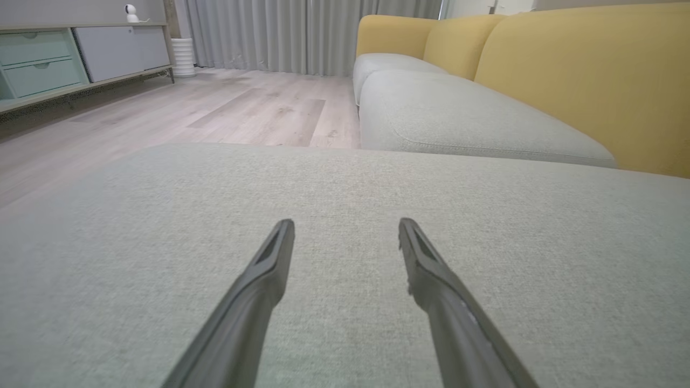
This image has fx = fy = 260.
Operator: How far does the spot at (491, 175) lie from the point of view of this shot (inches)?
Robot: approx. 12.9 in
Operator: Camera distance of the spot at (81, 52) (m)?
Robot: approx. 1.493 m
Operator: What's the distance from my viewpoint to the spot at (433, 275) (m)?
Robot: approx. 0.079 m
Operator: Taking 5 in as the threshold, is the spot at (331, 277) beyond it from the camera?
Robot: yes
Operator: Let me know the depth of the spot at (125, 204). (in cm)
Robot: approx. 24.7 cm
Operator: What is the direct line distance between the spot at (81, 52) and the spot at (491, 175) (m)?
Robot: approx. 2.314 m
